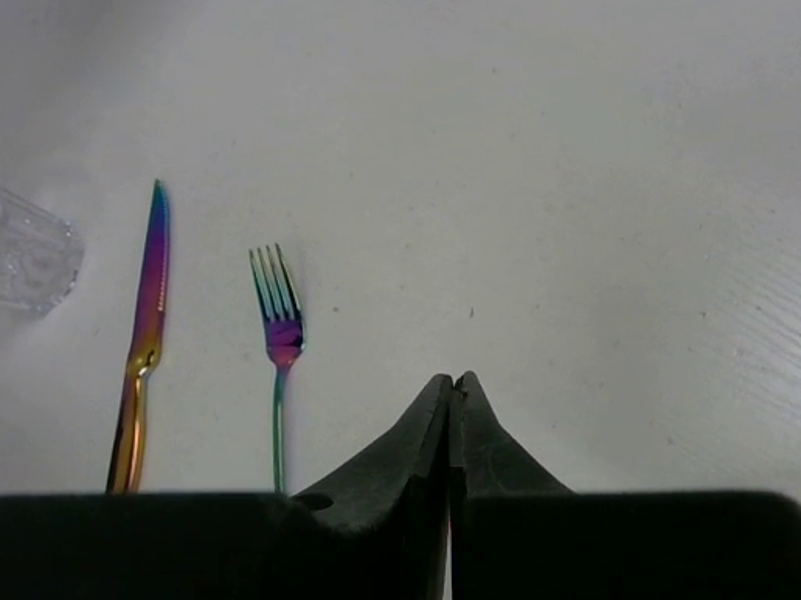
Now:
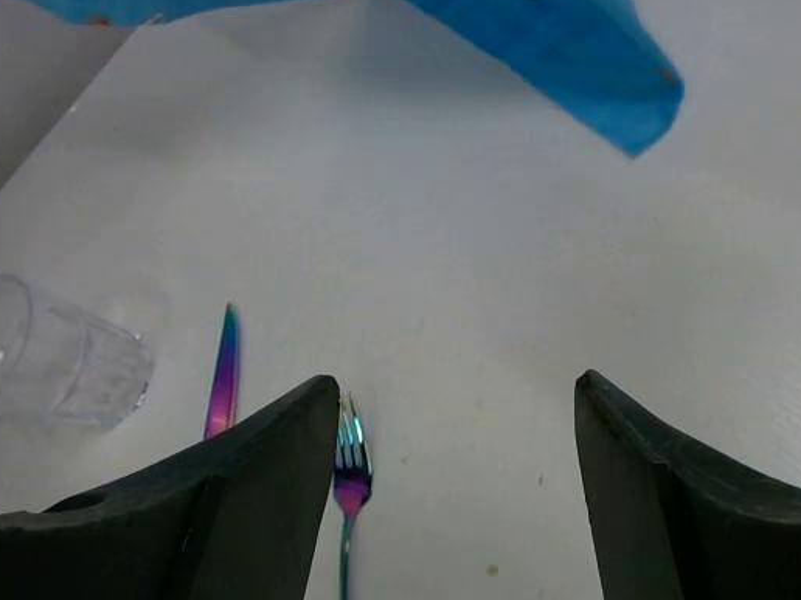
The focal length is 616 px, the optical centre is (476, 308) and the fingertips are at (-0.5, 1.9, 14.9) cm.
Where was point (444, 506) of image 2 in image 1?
[377, 350]
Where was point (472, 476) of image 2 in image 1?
[404, 318]
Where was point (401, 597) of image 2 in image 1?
[334, 441]
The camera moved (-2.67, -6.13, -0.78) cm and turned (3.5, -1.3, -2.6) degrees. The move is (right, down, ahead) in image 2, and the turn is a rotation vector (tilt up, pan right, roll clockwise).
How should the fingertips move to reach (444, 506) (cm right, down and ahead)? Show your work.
Match in image 1: (377, 350)
Lens distortion: small
Corrected for the turn = (377, 350) rotated by (-3.5, 1.3, 2.6) degrees = (388, 384)
Parallax in y = 384 - 506 = -122 px
Pixels from centre = 384 - 308 = 76 px
Depth = (focal length * move down - pixels from centre * move ahead) / parallax = (616 * (-6.13) - 76 * (-0.78)) / (-122) = (-3776.08 - (-59.28)) / (-122) = -3716.8 / (-122) = 30.5 cm
Right of the camera = (x - centre x) * depth / focal length = (444 - 476) * 30.5 / 616 = -1.6 cm
Down from the camera = (y - centre y) * depth / focal length = (506 - 308) * 30.5 / 616 = 9.8 cm
From the fingertips = (right, down, depth) - fingertips = (-1.6, 9.8, 30.5) - (-0.5, 1.9, 14.9) = (-1.1, 7.9, 15.6) cm
If I closed now, would that point be between the fingertips? no
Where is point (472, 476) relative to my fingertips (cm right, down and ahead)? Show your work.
Match in image 1: (404, 318)
Lens distortion: small
Corrected for the turn = (404, 318) rotated by (-3.5, 1.3, 2.6) degrees = (417, 353)
Parallax in y = 353 - 476 = -123 px
Pixels from centre = 353 - 308 = 45 px
Depth = (focal length * move down - pixels from centre * move ahead) / parallax = (616 * (-6.13) - 45 * (-0.78)) / (-123) = (-3776.08 - (-35.1)) / (-123) = -3740.98 / (-123) = 30.4 cm
Right of the camera = (x - centre x) * depth / focal length = (472 - 476) * 30.4 / 616 = -0.2 cm
Down from the camera = (y - centre y) * depth / focal length = (476 - 308) * 30.4 / 616 = 8.3 cm
From the fingertips = (right, down, depth) - fingertips = (-0.2, 8.3, 30.4) - (-0.5, 1.9, 14.9) = (0.3, 6.4, 15.5) cm
If I closed now, would that point be between the fingertips? no
